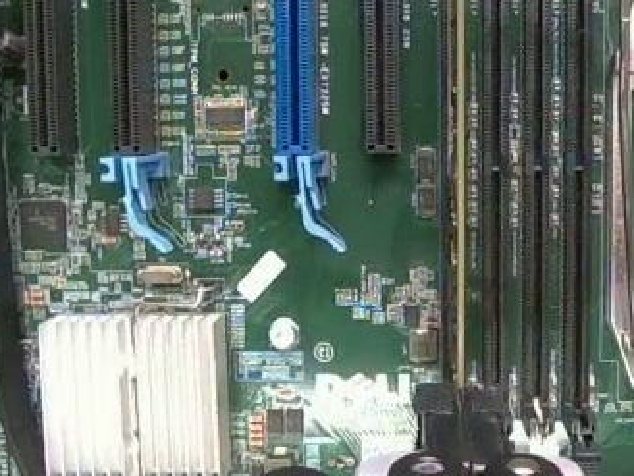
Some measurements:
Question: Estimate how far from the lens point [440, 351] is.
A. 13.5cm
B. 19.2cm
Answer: B

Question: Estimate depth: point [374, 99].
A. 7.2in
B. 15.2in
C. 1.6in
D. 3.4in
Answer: A

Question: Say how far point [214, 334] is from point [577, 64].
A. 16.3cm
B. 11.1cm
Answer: B

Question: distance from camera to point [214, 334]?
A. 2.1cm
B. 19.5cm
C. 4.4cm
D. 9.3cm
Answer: B

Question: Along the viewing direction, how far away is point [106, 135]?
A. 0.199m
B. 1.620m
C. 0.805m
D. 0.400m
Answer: A

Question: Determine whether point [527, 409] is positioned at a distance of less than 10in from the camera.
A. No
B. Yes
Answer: B

